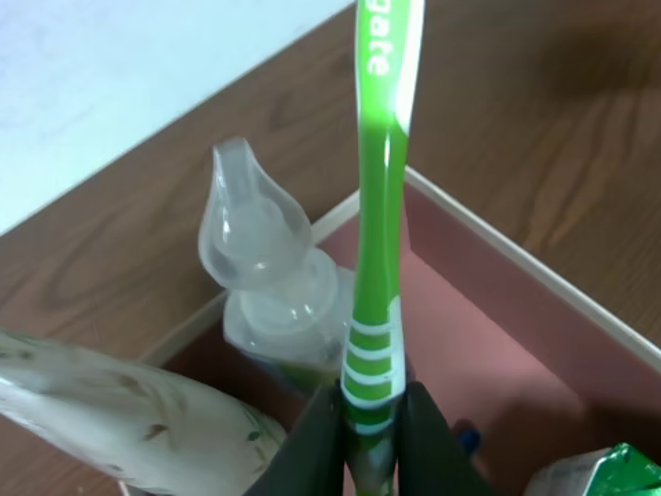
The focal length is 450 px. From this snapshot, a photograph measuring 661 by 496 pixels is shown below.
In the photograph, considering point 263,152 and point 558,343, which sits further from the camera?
point 263,152

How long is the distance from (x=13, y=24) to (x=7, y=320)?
21.9 centimetres

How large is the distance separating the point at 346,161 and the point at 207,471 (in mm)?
274

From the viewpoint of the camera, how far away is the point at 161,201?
398 mm

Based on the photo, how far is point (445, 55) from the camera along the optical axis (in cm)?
42.0

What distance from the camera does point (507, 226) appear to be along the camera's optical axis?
307 mm

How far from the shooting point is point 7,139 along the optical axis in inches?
14.59

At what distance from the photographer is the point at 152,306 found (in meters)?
0.340

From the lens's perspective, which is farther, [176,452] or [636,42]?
[636,42]

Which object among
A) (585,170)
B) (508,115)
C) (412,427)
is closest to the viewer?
(412,427)

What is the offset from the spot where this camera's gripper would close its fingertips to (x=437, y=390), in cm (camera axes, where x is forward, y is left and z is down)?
(16.4, -5.7, 5.0)

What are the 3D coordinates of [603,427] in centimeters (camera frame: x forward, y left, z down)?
(22.5, -14.5, 9.5)

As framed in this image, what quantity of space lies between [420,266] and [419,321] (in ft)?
0.132

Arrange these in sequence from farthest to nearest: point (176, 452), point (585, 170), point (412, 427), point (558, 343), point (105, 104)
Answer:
point (105, 104) → point (585, 170) → point (558, 343) → point (176, 452) → point (412, 427)

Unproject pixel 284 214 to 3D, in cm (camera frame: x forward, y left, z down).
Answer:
(14.4, 1.4, -1.1)

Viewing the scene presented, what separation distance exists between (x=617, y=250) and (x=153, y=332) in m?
0.323

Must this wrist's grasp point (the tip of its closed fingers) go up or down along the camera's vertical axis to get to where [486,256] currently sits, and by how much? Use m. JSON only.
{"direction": "up", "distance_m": 0.030}

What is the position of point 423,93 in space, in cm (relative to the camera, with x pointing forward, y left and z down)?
(39.9, -8.4, -14.0)

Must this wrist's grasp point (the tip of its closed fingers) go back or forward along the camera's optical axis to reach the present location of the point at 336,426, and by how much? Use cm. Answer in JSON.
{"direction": "back", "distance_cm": 1.7}

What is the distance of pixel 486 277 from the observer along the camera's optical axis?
234mm

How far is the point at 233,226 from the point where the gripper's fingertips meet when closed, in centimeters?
7.2

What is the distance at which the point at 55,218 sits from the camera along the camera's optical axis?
0.417 m

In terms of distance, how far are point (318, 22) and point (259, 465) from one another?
453 mm

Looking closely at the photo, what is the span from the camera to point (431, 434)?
68 millimetres

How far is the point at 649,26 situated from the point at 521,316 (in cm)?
33.6

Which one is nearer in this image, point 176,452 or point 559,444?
point 176,452

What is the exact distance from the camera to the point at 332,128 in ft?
1.313
